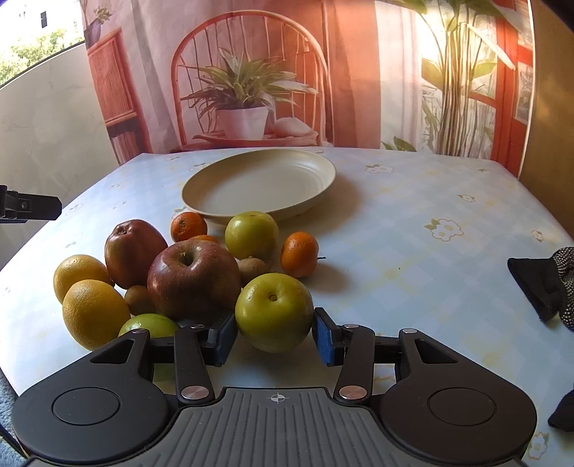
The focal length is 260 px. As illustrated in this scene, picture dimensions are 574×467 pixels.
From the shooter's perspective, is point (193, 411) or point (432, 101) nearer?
point (193, 411)

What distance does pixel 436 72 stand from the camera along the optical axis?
39.2cm

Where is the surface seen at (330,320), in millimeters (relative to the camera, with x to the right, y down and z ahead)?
(24, 31, 112)

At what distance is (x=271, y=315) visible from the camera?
0.120 metres

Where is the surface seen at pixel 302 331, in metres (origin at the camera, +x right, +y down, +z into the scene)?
(0.013, 0.039, 0.124)

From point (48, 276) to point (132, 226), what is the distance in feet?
0.673

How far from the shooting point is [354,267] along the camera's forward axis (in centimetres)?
21.9

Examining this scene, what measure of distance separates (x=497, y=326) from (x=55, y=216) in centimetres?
36.0

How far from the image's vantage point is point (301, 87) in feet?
1.665

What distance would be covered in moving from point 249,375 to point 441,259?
188 millimetres

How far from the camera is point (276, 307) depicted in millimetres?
122

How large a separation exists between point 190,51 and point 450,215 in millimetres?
649

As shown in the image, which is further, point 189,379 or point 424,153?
point 424,153

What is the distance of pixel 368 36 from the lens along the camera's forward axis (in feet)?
1.278

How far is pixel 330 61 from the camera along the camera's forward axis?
0.452 meters

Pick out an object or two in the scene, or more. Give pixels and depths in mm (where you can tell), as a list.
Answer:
- black dotted glove [545,287]
- green apple [274,310]: 121 mm
- cream plate [193,200]

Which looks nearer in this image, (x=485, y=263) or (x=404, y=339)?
(x=404, y=339)

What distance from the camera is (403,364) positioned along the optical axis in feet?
0.234
